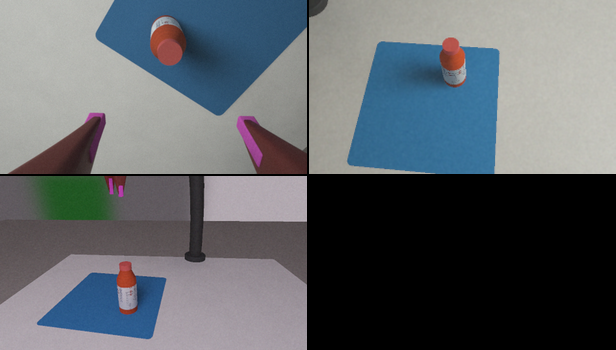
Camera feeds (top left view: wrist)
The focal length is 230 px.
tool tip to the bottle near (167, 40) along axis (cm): 16.2
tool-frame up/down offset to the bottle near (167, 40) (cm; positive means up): 0.5
